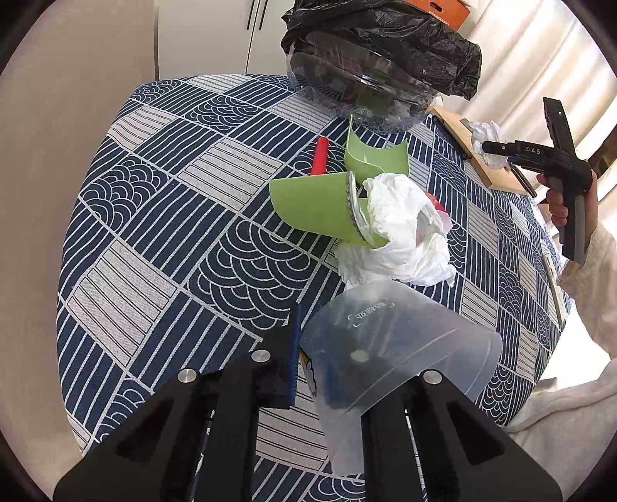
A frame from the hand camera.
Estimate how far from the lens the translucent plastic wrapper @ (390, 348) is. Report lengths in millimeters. 78 mm
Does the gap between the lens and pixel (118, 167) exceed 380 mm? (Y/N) N
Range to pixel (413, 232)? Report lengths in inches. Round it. 5 in
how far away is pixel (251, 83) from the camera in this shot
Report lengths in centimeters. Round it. 28 cm
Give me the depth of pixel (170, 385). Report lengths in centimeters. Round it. 6 cm
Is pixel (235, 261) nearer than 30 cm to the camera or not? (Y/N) Y
